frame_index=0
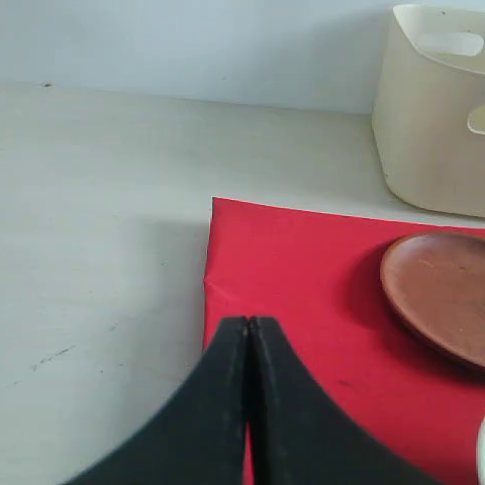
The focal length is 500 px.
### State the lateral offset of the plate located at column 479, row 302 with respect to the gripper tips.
Right: 6.7 inches.

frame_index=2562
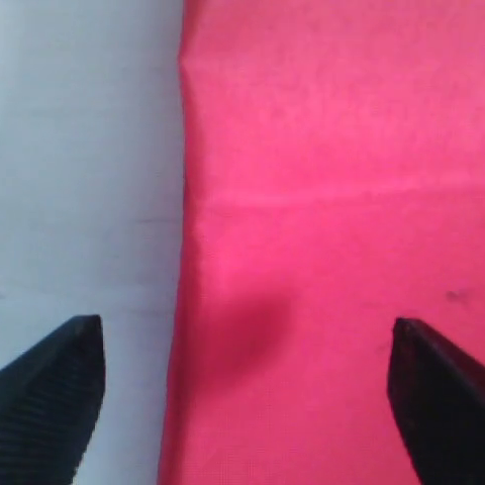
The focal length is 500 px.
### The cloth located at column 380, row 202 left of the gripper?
No.

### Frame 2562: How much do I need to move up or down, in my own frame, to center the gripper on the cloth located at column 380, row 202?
Up: 1.1 inches.

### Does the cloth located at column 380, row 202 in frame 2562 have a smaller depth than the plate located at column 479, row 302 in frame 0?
Yes.

